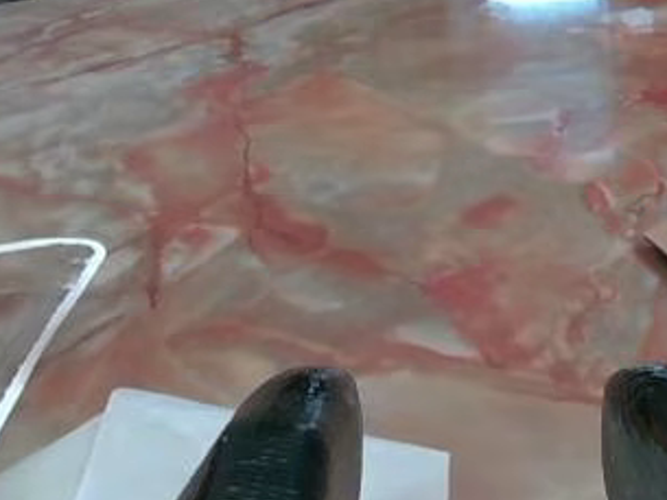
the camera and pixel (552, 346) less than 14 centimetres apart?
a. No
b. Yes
a. No
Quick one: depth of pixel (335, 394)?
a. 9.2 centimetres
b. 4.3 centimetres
a. 9.2 centimetres
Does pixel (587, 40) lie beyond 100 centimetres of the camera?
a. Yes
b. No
b. No
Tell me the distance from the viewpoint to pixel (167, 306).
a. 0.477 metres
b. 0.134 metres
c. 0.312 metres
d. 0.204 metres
c. 0.312 metres
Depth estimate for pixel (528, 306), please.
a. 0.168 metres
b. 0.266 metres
b. 0.266 metres
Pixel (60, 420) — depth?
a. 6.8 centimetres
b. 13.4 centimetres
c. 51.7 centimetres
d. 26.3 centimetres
d. 26.3 centimetres
